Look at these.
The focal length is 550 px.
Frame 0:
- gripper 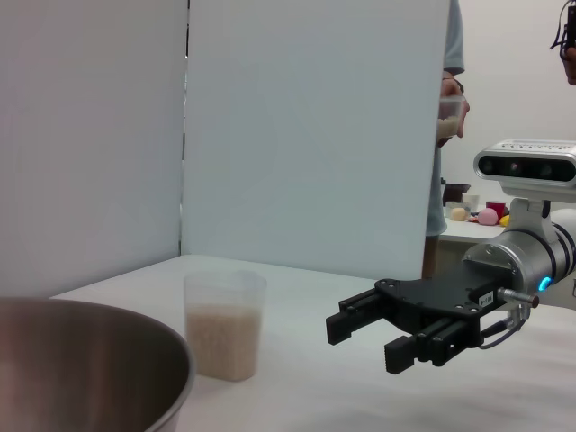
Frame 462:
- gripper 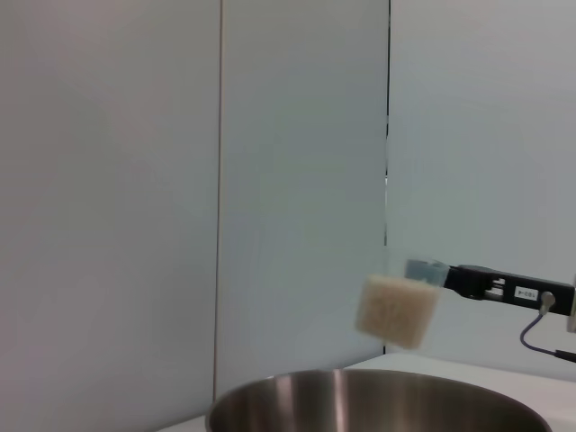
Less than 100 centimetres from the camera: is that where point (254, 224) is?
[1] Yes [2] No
1
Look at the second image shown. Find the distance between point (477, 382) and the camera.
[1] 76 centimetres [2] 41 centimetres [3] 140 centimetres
1
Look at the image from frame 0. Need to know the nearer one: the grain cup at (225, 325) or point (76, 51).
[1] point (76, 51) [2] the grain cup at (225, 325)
2
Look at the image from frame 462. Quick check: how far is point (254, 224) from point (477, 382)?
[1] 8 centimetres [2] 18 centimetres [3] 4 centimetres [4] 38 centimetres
4
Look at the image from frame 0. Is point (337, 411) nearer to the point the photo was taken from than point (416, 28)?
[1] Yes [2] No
1
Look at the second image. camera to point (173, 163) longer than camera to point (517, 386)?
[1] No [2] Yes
1
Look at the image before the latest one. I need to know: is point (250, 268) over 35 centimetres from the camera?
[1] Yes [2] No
1
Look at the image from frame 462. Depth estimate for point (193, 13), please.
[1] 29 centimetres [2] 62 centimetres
2
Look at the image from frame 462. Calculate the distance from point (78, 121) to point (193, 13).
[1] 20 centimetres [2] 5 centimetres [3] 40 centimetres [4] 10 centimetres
1
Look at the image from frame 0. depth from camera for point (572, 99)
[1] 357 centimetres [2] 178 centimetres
2
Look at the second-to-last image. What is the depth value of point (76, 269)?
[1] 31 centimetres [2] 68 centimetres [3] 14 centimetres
2
